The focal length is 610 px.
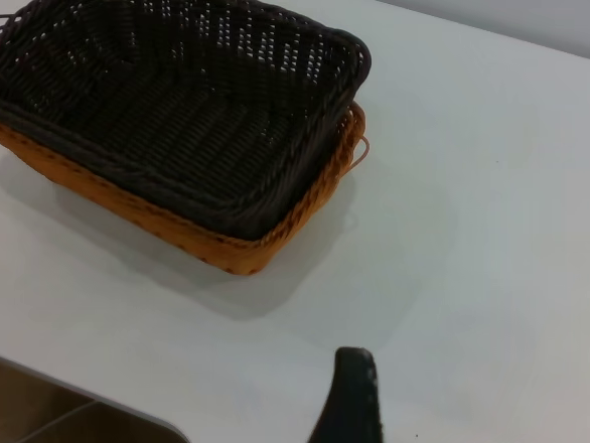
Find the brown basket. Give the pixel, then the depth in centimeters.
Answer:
[228, 251], 47.1 centimeters

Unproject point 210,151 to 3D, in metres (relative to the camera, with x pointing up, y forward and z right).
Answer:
(0.068, 0.597, -0.082)

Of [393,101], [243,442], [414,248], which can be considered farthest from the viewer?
[393,101]

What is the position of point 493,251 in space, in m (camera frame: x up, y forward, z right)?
(-0.028, 0.576, 0.186)

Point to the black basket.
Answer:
(167, 108)

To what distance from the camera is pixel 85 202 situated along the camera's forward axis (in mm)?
586

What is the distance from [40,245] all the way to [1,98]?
0.133 meters

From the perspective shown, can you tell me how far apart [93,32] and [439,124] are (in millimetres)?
370

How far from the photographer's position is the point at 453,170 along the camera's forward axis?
630 mm

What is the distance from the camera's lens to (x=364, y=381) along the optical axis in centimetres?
11.0

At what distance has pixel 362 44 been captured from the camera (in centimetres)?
50.0

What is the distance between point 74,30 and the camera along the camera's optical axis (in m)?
0.596

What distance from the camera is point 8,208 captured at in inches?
22.74

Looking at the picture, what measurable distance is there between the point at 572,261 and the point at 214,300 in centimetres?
33.1

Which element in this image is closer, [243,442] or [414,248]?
[243,442]

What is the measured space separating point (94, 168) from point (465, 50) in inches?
18.65

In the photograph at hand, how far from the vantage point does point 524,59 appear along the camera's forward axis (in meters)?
0.733

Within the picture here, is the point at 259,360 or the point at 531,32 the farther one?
the point at 531,32

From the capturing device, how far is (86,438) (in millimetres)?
1126
